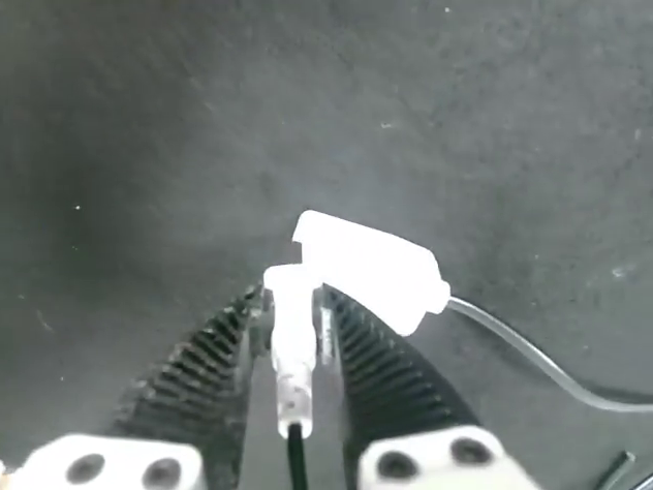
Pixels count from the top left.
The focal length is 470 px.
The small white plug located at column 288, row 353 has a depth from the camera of 12.1 centimetres.
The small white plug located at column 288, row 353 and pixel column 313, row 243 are 5.1 centimetres apart.
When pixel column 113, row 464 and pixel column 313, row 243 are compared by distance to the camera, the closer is pixel column 113, row 464.
